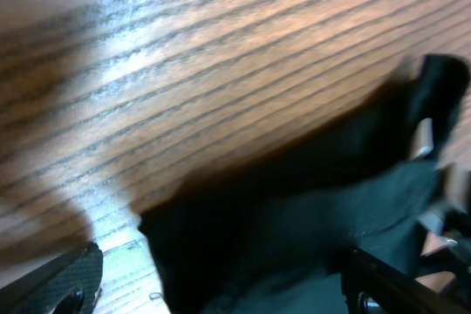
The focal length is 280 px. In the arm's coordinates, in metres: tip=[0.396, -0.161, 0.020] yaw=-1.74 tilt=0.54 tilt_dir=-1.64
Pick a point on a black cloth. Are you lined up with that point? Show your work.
Black cloth: at (249, 239)
Going straight down, the gripper lands at: (188, 217)
Error right in the image ≈ 0.025 m
Error up in the image ≈ -0.014 m
Image right, in the arm's axes = (cos(yaw), sin(yaw)) = (cos(-1.74), sin(-1.74)) = (-0.168, -0.986)
Image up, in the arm's axes = (-sin(yaw), cos(yaw)) = (0.986, -0.168)
Move = error right × image right + error up × image up = 0.025 × (-0.168, -0.986) + (-0.014) × (0.986, -0.168) = (-0.018, -0.022) m
Target = tip + move = (0.396, -0.161) + (-0.018, -0.022) = (0.378, -0.183) m
Distance to move = √((-0.018)² + (-0.022)²) = 0.028 m
Lined up (within 0.02 m)? 0.028 ≥ 0.02, so no
